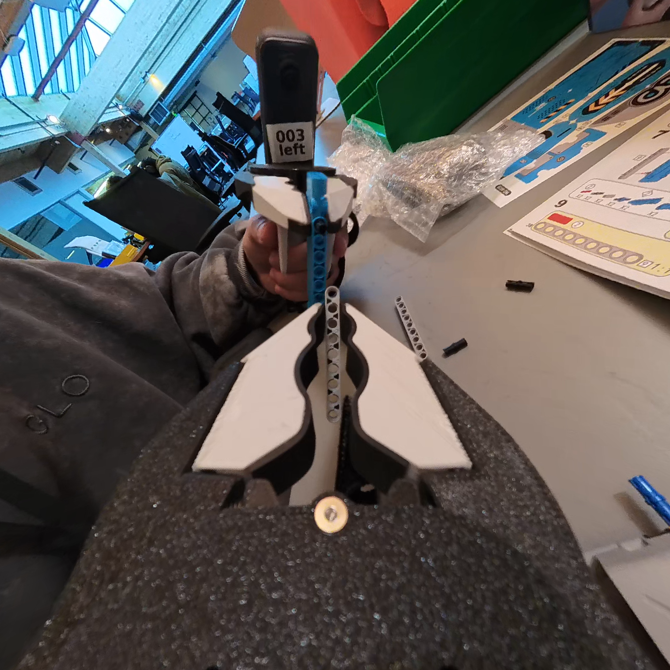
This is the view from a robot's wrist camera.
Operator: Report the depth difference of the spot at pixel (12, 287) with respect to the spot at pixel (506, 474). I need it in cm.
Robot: 24.1 centimetres.
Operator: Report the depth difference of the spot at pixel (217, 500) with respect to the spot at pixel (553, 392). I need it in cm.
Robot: -9.1 centimetres.
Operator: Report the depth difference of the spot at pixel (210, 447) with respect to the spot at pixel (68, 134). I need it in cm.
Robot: -473.5 centimetres.
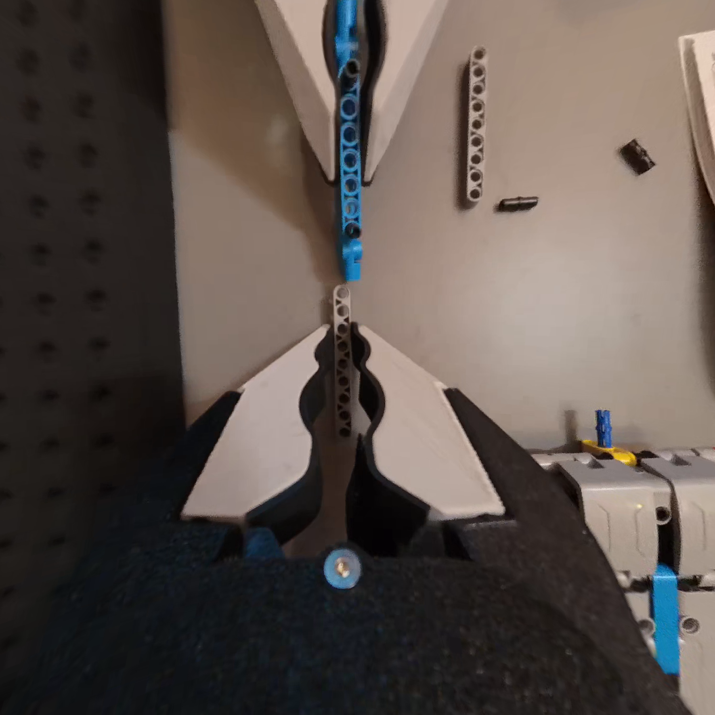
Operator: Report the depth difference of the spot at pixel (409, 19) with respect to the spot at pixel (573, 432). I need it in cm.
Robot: -6.0 centimetres.
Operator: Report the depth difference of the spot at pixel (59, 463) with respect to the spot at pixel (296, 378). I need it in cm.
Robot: 3.9 centimetres.
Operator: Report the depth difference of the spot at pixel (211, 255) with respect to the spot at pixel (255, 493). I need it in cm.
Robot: 9.5 centimetres.
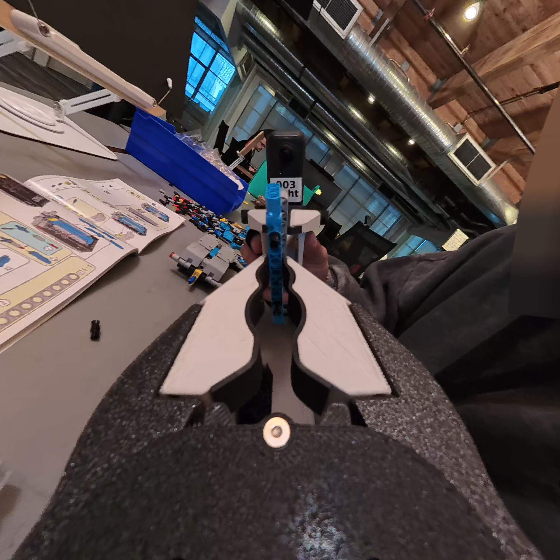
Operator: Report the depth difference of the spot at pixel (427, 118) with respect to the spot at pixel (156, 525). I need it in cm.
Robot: 316.8 centimetres.
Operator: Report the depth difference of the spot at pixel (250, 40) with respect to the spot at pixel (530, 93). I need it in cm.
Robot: 200.6 centimetres.
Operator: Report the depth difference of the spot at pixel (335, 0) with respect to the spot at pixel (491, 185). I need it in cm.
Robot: -87.2 centimetres.
